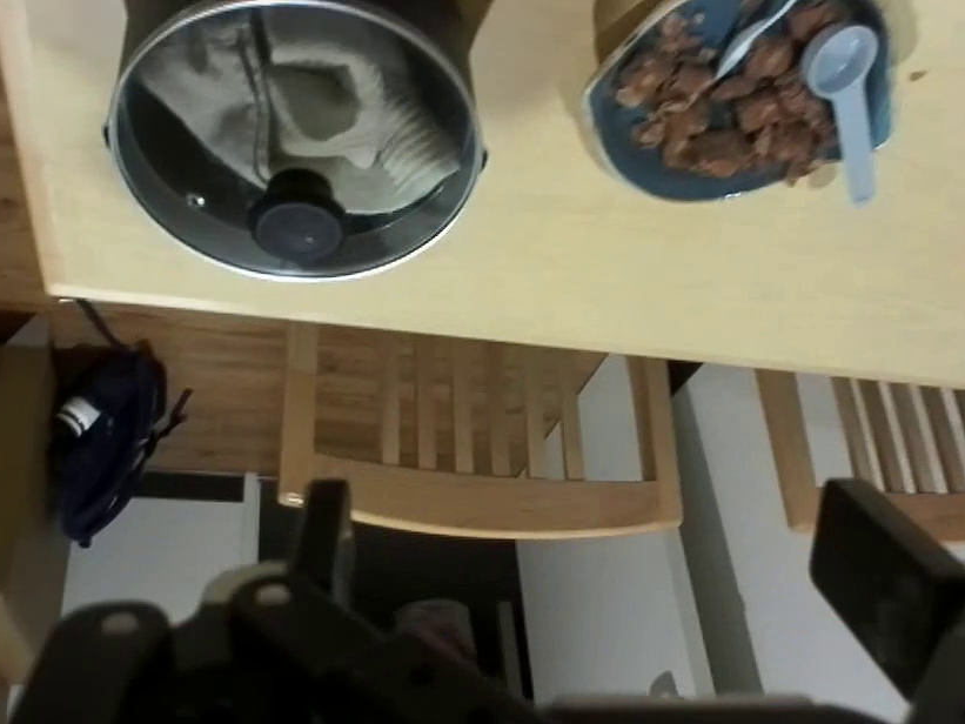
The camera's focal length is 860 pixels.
Q: Compared with the left side of the image, does the right side show less or more of the blue dish at x=669, y=183?
A: More
Q: Would the NumPy slice img[:, img.shape[1] // 2:] include the part of the pale cloth at x=308, y=107?
A: No
